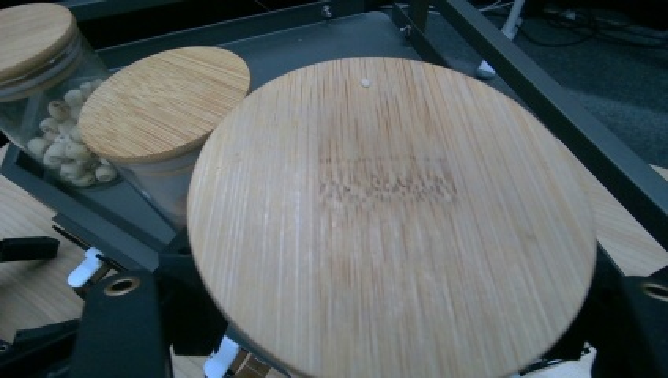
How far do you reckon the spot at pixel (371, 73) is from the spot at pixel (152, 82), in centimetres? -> 9.7 cm
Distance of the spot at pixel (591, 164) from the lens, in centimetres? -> 14.7 cm
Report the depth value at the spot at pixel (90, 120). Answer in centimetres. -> 12.8 cm
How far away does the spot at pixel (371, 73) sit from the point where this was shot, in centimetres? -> 9.4 cm
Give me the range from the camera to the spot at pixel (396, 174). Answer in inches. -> 2.9 in
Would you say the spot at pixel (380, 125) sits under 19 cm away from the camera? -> yes
